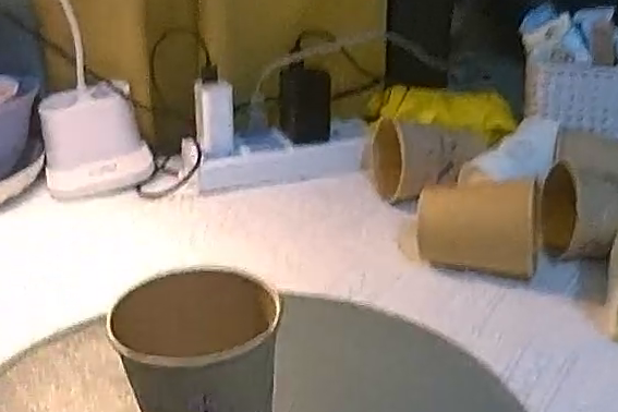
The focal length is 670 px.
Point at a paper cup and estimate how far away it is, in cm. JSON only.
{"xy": [192, 338], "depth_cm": 29.9}
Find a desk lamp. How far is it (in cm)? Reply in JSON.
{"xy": [95, 150], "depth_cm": 58.9}
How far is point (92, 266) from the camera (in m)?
0.46
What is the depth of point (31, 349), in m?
0.37
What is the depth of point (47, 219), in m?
0.52
